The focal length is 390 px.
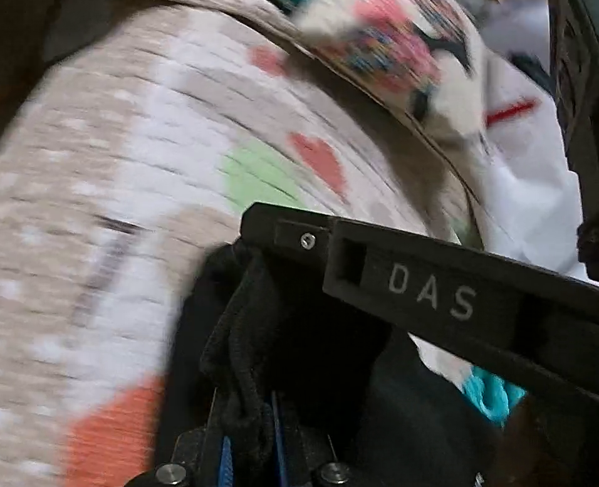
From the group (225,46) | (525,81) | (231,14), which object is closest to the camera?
(225,46)

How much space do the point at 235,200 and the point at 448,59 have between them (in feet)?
1.232

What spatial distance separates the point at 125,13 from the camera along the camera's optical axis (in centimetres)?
33.4

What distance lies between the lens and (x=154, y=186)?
210 mm

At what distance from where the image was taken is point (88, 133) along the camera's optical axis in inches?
8.11

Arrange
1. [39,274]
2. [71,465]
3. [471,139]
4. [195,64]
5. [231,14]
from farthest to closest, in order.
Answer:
1. [471,139]
2. [231,14]
3. [195,64]
4. [39,274]
5. [71,465]

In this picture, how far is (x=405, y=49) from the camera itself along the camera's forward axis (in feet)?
1.319

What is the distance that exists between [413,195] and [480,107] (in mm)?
172

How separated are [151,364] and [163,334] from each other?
0.017 metres

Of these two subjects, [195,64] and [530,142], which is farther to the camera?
[530,142]

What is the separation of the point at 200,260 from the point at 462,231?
24.65 inches

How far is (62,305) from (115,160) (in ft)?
0.310

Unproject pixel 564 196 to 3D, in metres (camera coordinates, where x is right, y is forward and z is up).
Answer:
(0.490, 0.584, 0.103)

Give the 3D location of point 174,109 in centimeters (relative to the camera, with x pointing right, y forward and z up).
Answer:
(-8.6, 25.4, 9.8)

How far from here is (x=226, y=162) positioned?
26.7 cm

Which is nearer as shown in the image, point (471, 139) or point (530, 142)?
point (471, 139)

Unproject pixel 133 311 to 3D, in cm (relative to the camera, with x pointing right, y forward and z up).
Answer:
(-7.8, 16.8, -3.1)

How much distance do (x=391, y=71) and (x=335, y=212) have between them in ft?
0.629

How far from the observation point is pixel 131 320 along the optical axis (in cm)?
16.6

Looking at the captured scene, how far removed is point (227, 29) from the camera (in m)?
0.356

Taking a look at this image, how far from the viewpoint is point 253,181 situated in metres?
0.281

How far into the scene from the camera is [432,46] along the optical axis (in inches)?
16.65
